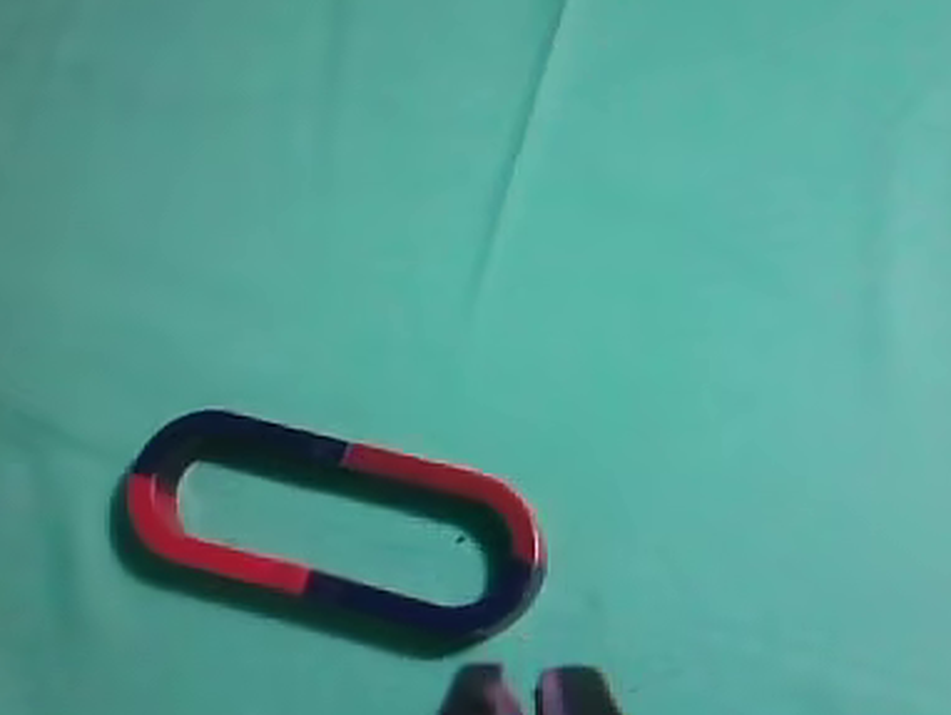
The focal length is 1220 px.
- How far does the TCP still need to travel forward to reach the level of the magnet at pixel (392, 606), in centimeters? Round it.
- approx. 27 centimeters
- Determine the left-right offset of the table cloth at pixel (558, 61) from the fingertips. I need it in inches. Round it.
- right by 1 inch
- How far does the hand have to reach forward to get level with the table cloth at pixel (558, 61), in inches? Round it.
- approx. 17 inches
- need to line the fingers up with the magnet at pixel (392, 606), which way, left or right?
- left
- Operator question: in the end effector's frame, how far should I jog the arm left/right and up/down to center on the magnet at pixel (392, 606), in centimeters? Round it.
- left by 4 centimeters, then down by 18 centimeters
